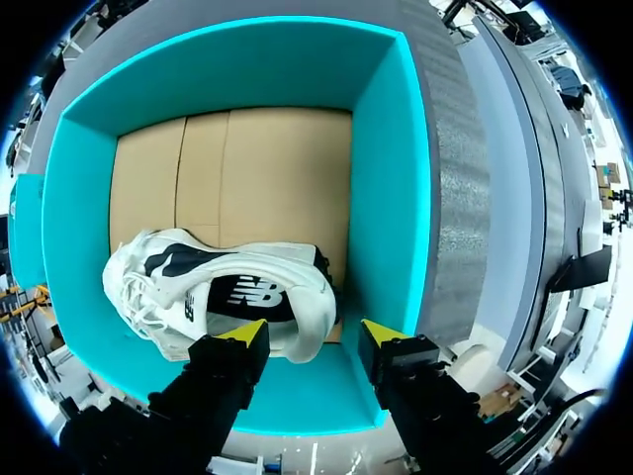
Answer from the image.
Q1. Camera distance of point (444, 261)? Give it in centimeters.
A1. Roughly 25.2 centimetres from the viewpoint.

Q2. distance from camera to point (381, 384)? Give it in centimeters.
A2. About 7.0 centimetres from the camera.

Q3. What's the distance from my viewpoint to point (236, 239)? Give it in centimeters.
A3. 21.8 centimetres or so.

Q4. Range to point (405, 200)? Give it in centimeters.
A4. It's 10.7 centimetres away.

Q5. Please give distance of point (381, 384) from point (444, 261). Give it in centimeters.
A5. Approximately 24.1 centimetres.

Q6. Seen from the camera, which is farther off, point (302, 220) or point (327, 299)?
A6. Point (302, 220) lies farther out.

